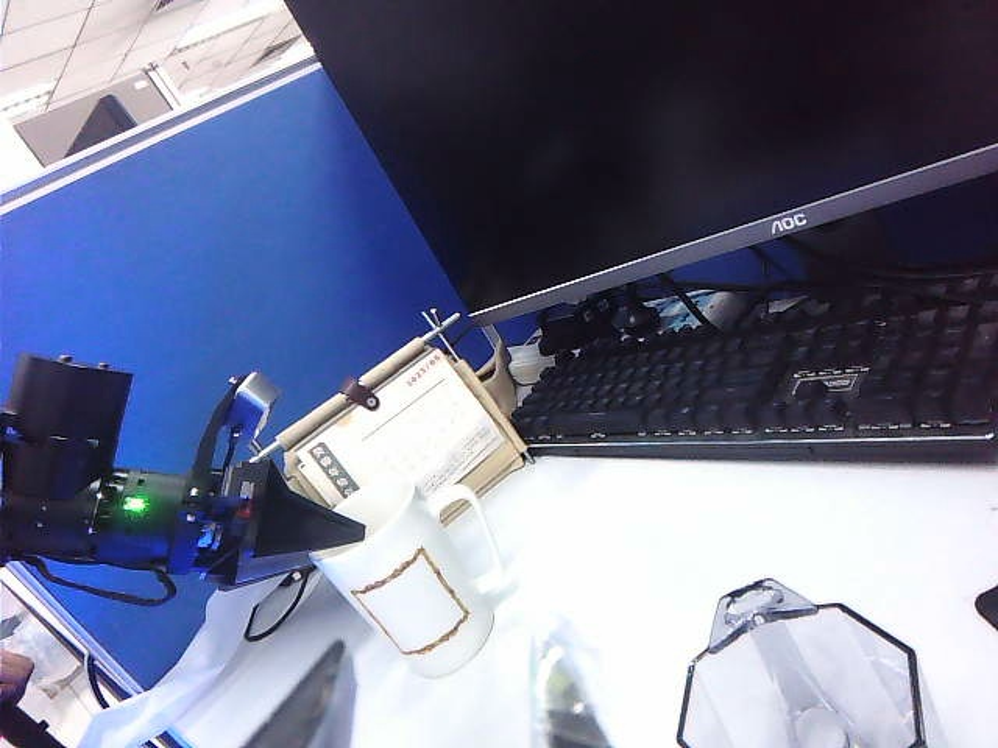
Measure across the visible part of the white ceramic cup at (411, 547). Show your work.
Actual span ≈ 13.8 cm
Edges: (357, 491), (491, 630)
Span in pixels = sqrt((491 - 357)^2 + (630 - 491)^2) = 193 px
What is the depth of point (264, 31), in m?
5.177
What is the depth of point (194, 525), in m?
0.429
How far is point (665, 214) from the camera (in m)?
0.533
